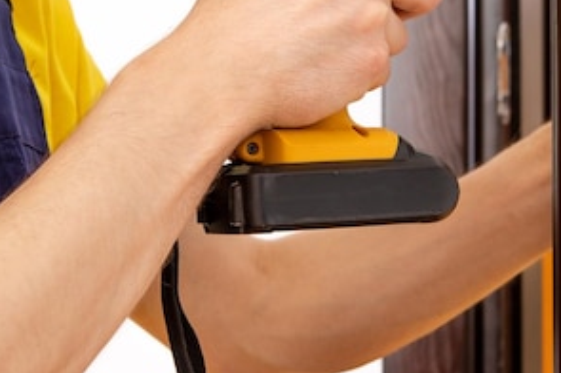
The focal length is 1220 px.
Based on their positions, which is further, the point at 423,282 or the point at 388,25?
the point at 423,282

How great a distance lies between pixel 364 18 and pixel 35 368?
28 centimetres

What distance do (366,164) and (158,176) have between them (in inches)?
5.5

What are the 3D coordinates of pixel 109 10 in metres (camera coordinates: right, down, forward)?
(-0.20, -0.21, 1.45)

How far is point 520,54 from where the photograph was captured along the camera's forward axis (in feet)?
4.16

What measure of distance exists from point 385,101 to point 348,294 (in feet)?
1.24

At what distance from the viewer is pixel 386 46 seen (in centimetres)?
77

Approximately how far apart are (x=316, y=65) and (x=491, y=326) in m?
0.65

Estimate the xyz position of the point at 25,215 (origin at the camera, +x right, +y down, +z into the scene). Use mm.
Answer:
(-136, 15, 665)

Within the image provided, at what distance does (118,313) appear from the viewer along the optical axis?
69 centimetres

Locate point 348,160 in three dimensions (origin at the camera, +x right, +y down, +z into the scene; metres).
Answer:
(0.04, -0.02, 0.75)

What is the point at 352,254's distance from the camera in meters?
1.01

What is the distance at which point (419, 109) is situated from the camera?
4.33 feet

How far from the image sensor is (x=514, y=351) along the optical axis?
1.31 m

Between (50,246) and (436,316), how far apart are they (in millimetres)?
427

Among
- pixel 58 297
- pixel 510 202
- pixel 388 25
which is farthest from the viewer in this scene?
pixel 510 202

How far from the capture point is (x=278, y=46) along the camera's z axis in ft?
2.36

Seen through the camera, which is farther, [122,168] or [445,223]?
[445,223]

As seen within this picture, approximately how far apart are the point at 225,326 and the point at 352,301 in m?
0.12

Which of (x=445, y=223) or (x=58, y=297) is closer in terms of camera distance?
(x=58, y=297)

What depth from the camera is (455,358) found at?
1.32 m

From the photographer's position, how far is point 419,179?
768 mm

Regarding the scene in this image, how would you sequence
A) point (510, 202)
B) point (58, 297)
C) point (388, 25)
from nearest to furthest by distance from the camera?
point (58, 297) < point (388, 25) < point (510, 202)
